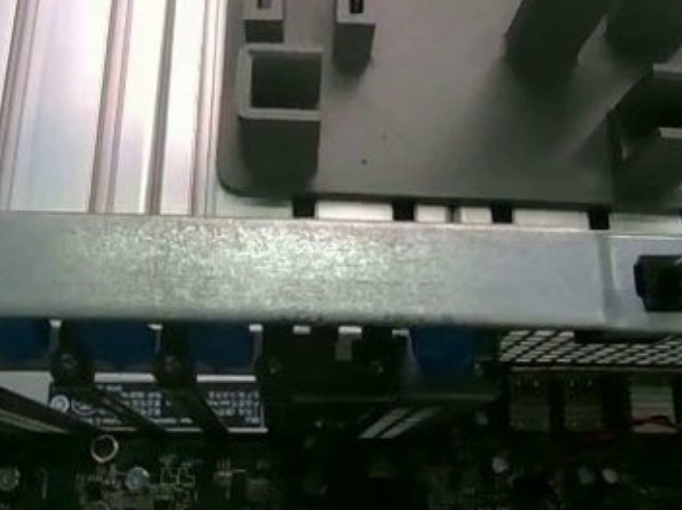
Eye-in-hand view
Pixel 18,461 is 2.2 cm above the table.
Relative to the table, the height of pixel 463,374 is 13.2 cm.
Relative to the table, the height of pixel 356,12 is 2.7 cm.
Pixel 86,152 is 0.0 cm above the table.
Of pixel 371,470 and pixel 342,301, pixel 342,301 is higher.
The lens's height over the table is 28.1 cm.
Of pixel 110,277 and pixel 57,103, pixel 57,103 is lower.
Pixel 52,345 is 13.4 cm above the table.
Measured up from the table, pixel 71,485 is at 2.1 cm.
